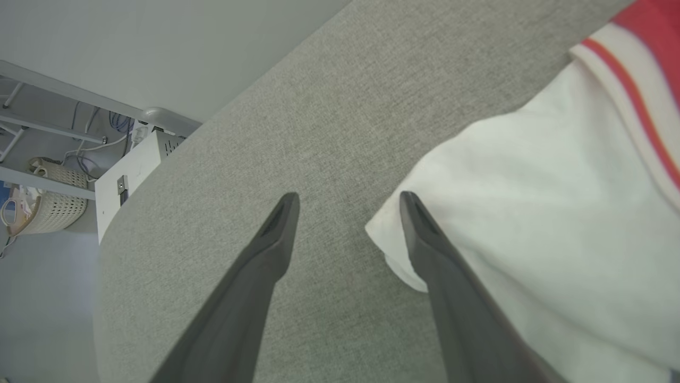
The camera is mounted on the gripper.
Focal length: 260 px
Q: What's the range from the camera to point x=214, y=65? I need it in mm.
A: It's roughly 403 millimeters from the lens.
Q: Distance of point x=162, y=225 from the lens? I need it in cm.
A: Roughly 19.9 centimeters.
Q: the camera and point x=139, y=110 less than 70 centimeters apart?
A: Yes.
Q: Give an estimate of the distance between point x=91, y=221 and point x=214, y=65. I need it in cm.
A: Estimated: 97.1 centimeters.
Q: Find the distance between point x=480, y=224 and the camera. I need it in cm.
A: The camera is 10.0 centimeters from point x=480, y=224.
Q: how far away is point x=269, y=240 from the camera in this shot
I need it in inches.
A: Somewhere near 3.2 inches.
